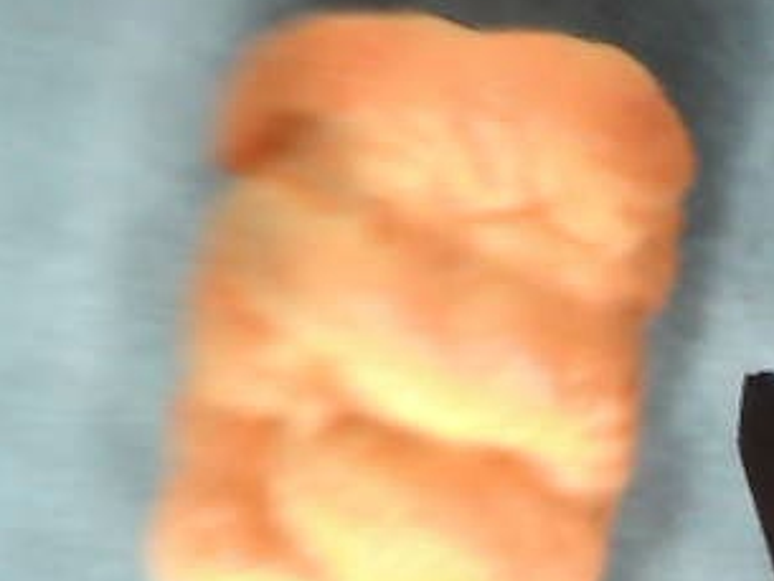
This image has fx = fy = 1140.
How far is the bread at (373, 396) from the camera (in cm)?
13.5
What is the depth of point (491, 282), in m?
0.124
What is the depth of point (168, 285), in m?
0.175
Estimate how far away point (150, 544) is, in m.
0.180
